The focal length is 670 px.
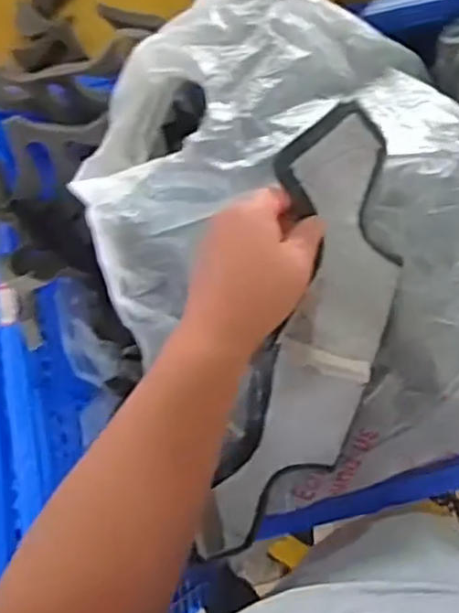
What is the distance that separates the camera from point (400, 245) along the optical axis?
1.573ft

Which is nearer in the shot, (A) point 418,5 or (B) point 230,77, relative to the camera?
(B) point 230,77

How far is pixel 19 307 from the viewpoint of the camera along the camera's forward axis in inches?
25.95

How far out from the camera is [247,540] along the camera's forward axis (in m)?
0.52

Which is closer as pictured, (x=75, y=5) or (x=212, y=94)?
(x=212, y=94)

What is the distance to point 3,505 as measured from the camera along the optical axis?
0.64 m

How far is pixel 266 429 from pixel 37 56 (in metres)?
0.47

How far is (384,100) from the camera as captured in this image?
543mm

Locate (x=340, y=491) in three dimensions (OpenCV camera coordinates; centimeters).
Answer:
(8.7, 14.2, 51.5)

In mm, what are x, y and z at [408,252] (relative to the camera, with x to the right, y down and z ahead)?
(131, -39, 479)

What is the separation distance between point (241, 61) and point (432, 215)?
18.2 cm

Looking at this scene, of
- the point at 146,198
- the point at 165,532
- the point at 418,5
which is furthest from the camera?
the point at 418,5

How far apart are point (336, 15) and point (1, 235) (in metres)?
0.36

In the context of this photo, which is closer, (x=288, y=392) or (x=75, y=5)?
(x=288, y=392)

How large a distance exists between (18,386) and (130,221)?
20.3 cm

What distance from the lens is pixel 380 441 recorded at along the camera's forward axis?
0.50 metres

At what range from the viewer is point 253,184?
1.530 ft

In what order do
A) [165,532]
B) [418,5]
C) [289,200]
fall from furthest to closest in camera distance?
[418,5] → [289,200] → [165,532]

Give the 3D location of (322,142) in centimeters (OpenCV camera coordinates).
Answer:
(6.5, -11.4, 45.9)

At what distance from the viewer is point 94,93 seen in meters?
0.68

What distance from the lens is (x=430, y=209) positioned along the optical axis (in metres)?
0.49

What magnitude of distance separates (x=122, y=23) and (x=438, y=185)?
38.3 cm

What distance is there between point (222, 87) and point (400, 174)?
146 millimetres
